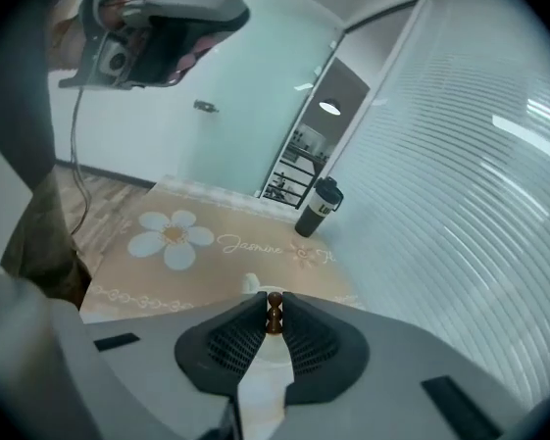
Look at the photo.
How much distance separates the camera from pixel (382, 239)? Answer in cm. Tell me briefly. -> 39.6 cm from the camera.
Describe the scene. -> A gripper points toward a table covered with a tan, flower-patterned cloth, with a dark tumbler standing near its far edge. Another device with a cable hangs at the upper left. Behind the table are a pale wall, a ribbed translucent panel on the right and an opening into another room with a hanging lamp.
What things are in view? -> A gripper, a flowered table cover, a dark tumbler, another device with a cable, a ribbed panel and a hanging lamp.
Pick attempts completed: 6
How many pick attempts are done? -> 6 pick attempts
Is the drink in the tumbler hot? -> Can't tell from the photo.
